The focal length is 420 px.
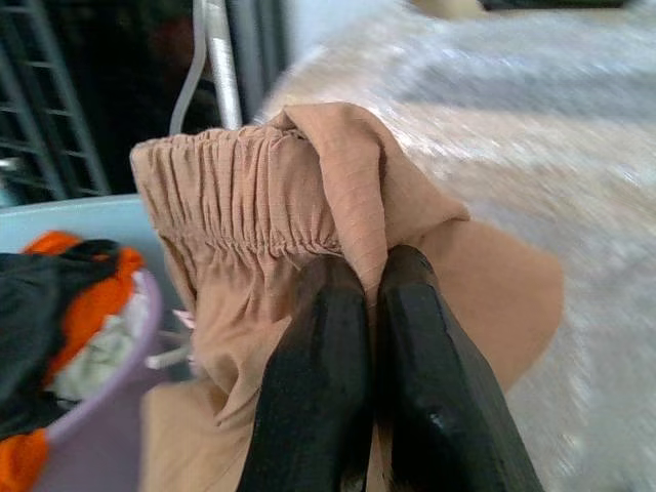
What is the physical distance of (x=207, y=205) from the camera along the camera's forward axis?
114mm

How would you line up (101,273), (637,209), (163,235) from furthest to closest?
(101,273) > (637,209) > (163,235)

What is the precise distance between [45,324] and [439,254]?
0.43 meters

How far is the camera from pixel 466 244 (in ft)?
0.38

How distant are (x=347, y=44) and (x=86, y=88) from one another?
0.84 meters

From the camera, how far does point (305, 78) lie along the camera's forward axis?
1.071 feet

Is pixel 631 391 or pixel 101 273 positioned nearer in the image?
pixel 631 391

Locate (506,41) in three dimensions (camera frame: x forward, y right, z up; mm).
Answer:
(263, 114, 124)

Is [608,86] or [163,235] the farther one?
[608,86]

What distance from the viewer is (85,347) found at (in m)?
0.42

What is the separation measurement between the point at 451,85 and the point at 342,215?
0.686ft

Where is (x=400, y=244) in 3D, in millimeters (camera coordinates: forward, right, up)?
(99, 18, -1)

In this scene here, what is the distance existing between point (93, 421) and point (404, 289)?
0.40 meters

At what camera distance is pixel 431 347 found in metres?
0.06

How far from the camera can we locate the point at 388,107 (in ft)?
0.89

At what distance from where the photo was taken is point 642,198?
0.21 meters

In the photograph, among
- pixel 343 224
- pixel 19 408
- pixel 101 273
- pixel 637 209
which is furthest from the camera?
pixel 101 273

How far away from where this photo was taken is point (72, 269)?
18.66 inches

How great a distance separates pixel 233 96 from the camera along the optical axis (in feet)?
3.39

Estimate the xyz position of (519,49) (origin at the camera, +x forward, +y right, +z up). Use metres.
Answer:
(0.257, 0.119, 0.116)

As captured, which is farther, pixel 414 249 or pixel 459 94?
pixel 459 94

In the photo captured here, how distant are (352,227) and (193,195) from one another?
0.05 meters
